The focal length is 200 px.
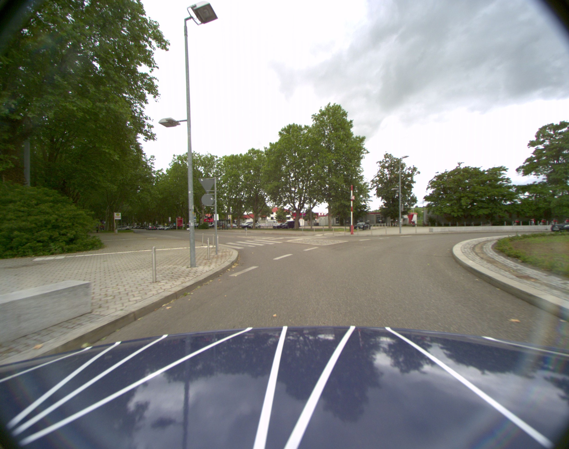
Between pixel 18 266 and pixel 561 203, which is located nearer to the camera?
pixel 18 266

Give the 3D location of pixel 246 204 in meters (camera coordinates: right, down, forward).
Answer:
(-9.36, -5.24, 47.86)

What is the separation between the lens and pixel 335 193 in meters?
35.0

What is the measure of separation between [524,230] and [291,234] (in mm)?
26539

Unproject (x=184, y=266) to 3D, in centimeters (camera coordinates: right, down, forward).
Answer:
(-388, 152, 768)

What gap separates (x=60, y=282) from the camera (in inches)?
226

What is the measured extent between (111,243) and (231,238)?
1038 centimetres

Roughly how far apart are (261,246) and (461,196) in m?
39.8

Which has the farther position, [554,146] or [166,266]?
[554,146]

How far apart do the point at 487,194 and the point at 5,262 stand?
50.2 metres

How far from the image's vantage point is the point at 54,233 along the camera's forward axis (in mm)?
10939

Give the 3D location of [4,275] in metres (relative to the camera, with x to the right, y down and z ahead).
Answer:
(-9.33, 1.61, 6.64)

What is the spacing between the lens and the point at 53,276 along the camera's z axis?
6.42 m

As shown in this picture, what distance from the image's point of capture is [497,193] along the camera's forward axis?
31066 mm

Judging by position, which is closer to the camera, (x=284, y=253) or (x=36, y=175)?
(x=284, y=253)

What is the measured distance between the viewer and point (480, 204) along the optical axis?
32.8 metres

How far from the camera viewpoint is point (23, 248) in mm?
9630

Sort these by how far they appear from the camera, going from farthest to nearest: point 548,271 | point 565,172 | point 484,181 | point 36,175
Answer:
point 484,181 > point 565,172 > point 36,175 > point 548,271

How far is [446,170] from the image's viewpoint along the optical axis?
125ft

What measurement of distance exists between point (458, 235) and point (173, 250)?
25.2 metres

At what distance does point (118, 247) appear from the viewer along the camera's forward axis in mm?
14004

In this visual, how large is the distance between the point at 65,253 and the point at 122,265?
572 centimetres

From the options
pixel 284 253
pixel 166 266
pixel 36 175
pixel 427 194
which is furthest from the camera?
pixel 427 194
